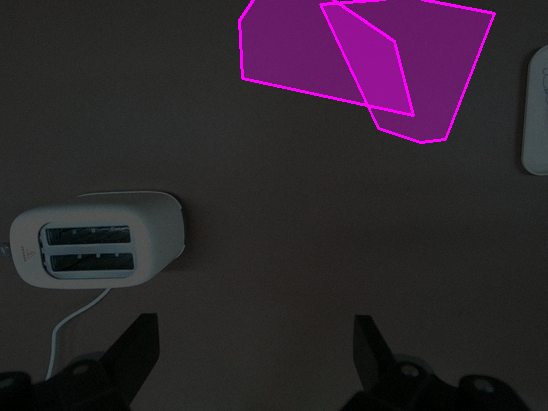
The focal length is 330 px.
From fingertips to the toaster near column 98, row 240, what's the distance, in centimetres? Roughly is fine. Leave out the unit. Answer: 45
